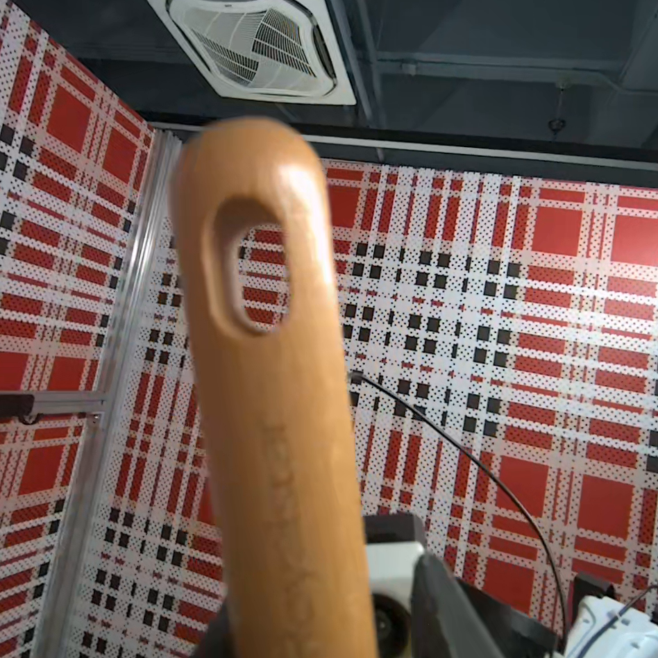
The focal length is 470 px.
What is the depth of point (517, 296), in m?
0.735
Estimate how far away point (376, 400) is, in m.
0.766
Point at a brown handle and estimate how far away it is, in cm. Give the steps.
Location: (312, 519)
Opposite edges: (206, 439), (350, 423)
Size in pixels = √((350 - 206)² + (439 - 423)²) = 145 px
True size ≈ 2.0 cm
Distance = focal length × true size / size in pixels = 470 × 2.0 / 145 = 6.5 cm
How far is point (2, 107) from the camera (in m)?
0.611
